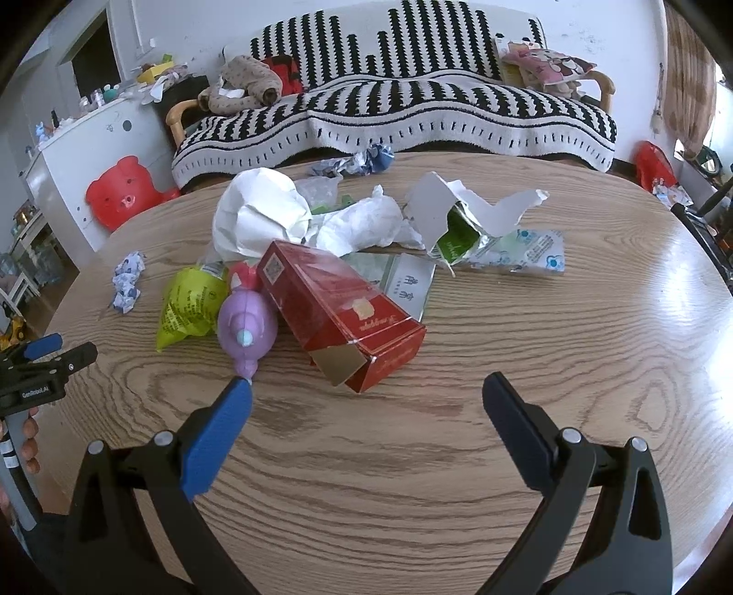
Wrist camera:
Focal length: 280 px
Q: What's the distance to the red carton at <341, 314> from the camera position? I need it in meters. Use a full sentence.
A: The camera sees the red carton at <341, 314> at a depth of 0.136 m.
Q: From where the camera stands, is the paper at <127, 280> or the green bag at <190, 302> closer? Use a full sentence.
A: In the comparison between the paper at <127, 280> and the green bag at <190, 302>, the closer to the camera is the green bag.
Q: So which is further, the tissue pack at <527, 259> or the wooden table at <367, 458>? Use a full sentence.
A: Measured from the camera, the farther of the tissue pack at <527, 259> and the wooden table at <367, 458> is the tissue pack.
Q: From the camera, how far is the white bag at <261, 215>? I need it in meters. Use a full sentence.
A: The depth of the white bag at <261, 215> is 0.173 m.
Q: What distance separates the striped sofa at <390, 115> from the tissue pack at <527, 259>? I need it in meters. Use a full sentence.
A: As the crow flies, the striped sofa at <390, 115> to the tissue pack at <527, 259> is 0.702 m.
